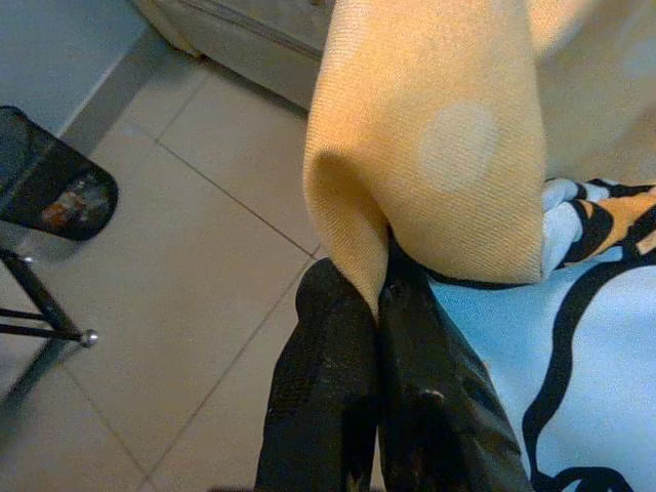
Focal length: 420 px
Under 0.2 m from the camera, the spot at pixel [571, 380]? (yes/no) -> yes
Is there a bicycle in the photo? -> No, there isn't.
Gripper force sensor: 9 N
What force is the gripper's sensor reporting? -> The gripper's force sensor reports 9 N.
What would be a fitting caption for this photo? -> A black gripper pinches a yellow cloth with pale spots above a tiled floor.
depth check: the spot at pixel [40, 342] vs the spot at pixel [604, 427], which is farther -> the spot at pixel [40, 342]
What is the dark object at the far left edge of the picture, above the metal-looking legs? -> A black bin or basket
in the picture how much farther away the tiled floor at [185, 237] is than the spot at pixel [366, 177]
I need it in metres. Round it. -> roughly 0.84 m
